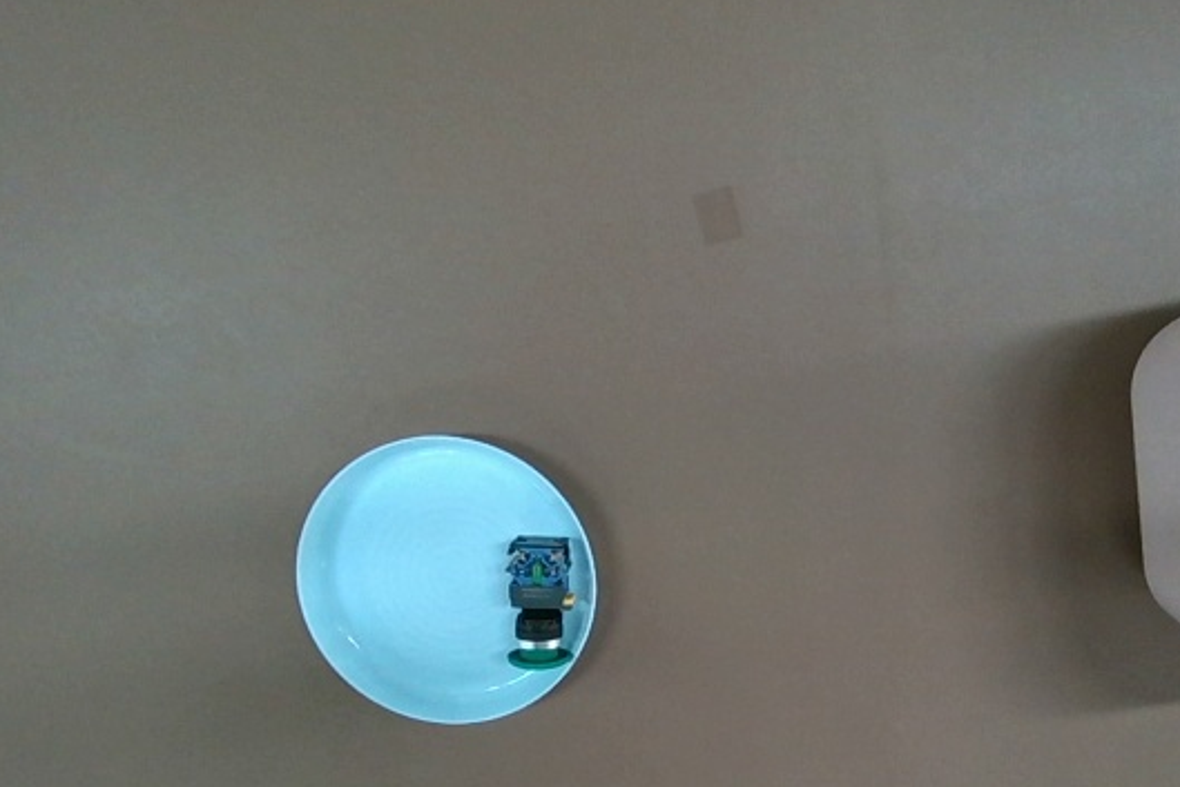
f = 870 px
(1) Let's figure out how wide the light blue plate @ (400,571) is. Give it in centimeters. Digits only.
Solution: 18.5
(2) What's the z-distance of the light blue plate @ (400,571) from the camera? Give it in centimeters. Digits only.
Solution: 54.7
